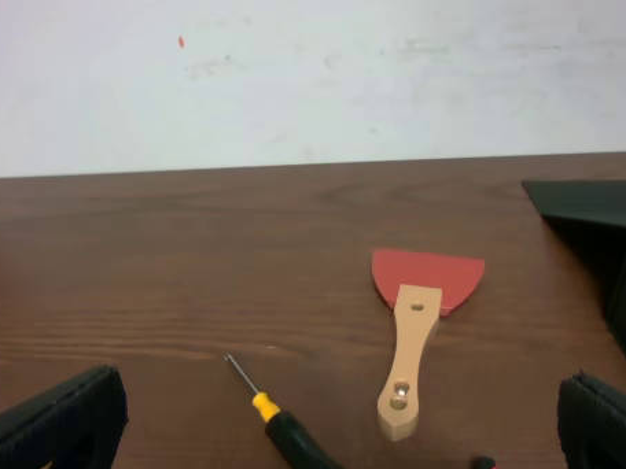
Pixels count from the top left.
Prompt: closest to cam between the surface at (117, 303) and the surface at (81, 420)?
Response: The surface at (81, 420).

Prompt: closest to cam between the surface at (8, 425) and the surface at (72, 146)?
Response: The surface at (8, 425).

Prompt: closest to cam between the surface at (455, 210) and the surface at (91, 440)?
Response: The surface at (91, 440).

